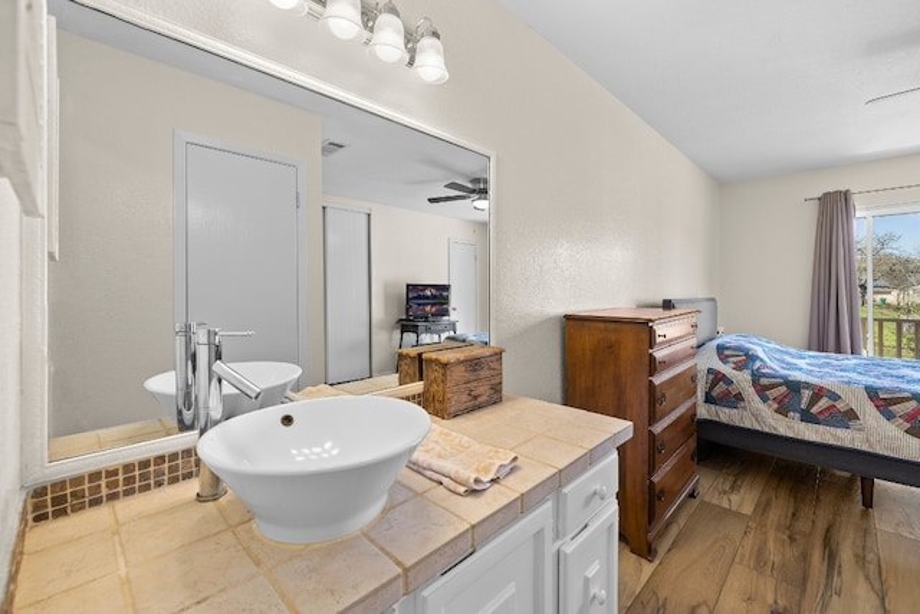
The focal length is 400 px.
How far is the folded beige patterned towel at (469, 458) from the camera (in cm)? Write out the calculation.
Opposite edges: (418, 446), (502, 477)
Real size ≈ 21.4 cm
Apparent size = √((502 − 418)² + (477 − 446)²) = 90 px
Depth = focal length × real size / apparent size = 400 × 21.4 / 90 = 95.1 cm
